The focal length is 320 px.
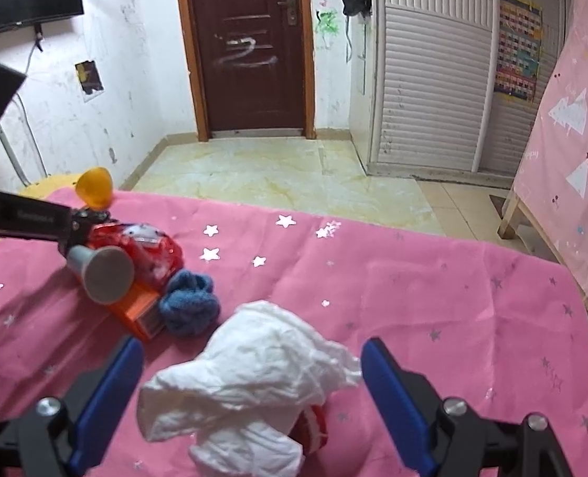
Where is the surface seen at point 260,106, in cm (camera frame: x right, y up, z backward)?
(-23.2, 100.8, -230.8)

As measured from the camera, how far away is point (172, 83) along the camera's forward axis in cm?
212.0

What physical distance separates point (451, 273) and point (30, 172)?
139.7 cm

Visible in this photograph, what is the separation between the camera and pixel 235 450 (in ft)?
0.312

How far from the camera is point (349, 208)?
1.657 m

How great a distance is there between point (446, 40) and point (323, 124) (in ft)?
3.924

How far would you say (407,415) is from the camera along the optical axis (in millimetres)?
74

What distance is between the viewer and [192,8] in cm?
178.8

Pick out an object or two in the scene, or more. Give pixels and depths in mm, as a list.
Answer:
- crumpled white tissue (246, 391): 100 mm
- orange box (141, 313): 162 mm

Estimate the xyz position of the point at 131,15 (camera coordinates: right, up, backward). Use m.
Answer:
(-1.027, 1.559, -1.608)

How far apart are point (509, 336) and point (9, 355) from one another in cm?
34.3

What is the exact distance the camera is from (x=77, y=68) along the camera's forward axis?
46.28 inches

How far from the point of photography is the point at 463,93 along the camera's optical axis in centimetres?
156.4

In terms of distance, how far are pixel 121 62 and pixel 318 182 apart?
1.451m

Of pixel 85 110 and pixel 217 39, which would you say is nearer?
pixel 85 110

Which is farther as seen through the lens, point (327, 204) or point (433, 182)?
point (433, 182)

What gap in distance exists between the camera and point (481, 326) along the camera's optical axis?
7.15 inches

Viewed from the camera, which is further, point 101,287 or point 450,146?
point 450,146
